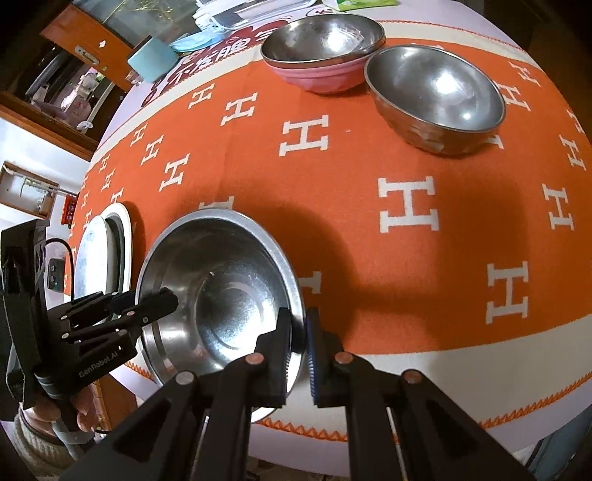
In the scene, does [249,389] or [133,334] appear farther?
[133,334]

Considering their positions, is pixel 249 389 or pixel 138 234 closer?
pixel 249 389

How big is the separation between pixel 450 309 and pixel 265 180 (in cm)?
18.5

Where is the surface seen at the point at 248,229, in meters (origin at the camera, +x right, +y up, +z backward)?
(-0.028, 0.014, -0.130)

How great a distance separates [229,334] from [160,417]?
0.413 feet

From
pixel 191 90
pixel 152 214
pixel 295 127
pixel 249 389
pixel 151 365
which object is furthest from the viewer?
pixel 191 90

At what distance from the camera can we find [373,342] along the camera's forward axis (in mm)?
143

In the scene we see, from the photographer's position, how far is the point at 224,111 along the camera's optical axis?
0.783 feet

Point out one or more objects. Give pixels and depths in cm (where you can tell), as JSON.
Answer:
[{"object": "pink bowl", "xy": [318, 74], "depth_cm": 14.3}, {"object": "plain steel bowl", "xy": [437, 99], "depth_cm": 12.3}, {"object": "pale blue box", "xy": [153, 61]}]

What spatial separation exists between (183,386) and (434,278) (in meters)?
0.157

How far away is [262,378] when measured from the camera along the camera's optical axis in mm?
71

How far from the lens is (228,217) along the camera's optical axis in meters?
0.136

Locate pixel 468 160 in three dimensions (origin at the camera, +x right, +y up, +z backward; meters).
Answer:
(0.145, 0.079, -0.137)

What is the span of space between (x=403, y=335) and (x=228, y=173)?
0.696ft

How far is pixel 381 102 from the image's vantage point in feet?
0.387

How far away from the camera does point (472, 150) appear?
115 millimetres

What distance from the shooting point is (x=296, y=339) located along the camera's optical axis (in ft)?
0.360

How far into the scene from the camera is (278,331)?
97 mm
